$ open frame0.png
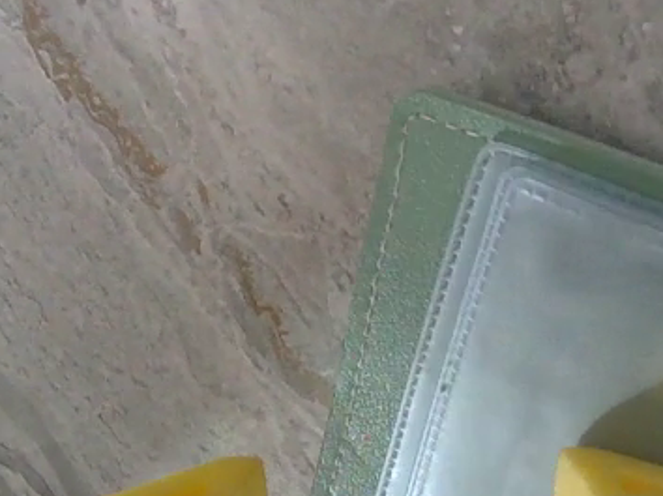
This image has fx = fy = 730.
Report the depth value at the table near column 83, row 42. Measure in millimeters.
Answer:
146
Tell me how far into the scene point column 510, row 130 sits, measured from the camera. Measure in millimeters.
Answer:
89
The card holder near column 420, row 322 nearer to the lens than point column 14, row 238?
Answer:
yes
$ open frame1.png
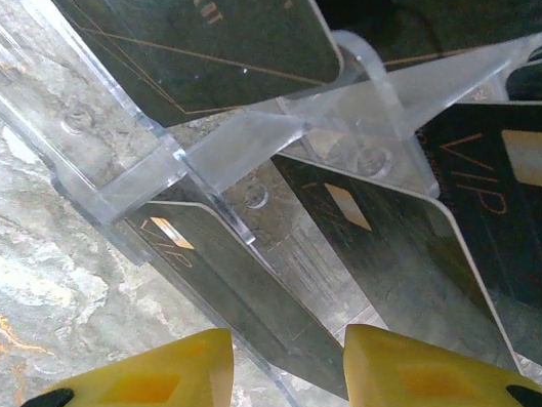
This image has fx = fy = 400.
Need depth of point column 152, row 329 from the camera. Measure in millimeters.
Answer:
134
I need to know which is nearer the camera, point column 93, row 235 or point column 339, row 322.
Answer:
point column 93, row 235
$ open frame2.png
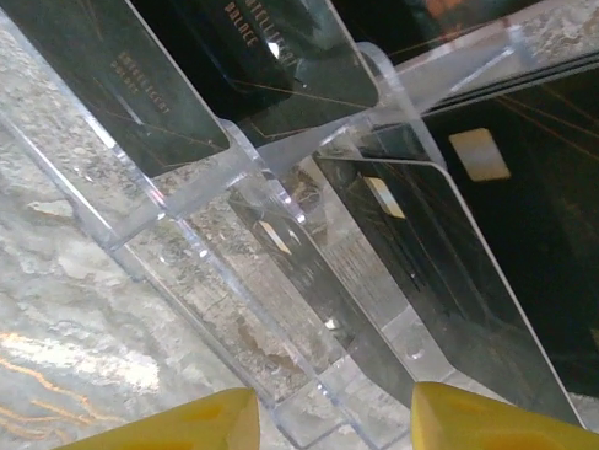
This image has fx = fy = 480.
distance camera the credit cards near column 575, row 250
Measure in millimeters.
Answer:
90
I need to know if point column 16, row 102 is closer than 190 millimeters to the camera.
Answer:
yes
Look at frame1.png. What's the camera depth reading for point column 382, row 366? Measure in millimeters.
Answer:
70
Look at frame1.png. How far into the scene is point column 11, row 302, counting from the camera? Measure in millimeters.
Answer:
117
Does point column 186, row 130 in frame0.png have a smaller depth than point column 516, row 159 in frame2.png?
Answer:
no
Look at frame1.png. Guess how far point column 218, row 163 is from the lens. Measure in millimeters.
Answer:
107
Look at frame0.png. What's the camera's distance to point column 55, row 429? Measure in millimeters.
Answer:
196
